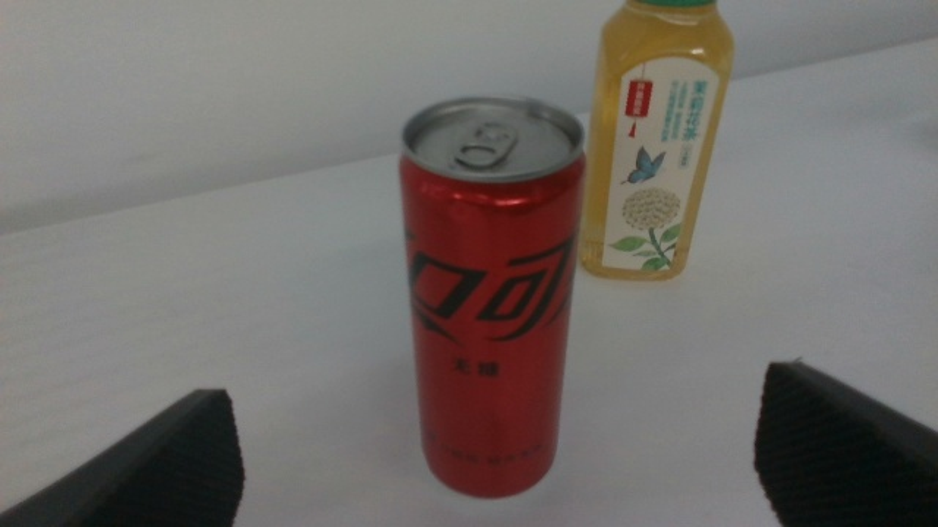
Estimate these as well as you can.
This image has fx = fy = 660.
**Question:** What's the move from fingertips to the can near [493, 161], per gripper axis?
[a] 0.1 inches to the right, 1.2 inches up and 3.5 inches forward
[b] 0.1 inches to the right, 1.2 inches down and 3.5 inches forward
**Answer:** [a] 0.1 inches to the right, 1.2 inches up and 3.5 inches forward

**Question:** Camera view: the bottle left or right of the gripper?
[a] left
[b] right
**Answer:** [b] right

**Question:** Teleop check: in the wrist view, should I jog up or down to line up with the bottle, and how far?
[a] 2.2 inches up
[b] 2.2 inches down
**Answer:** [a] 2.2 inches up

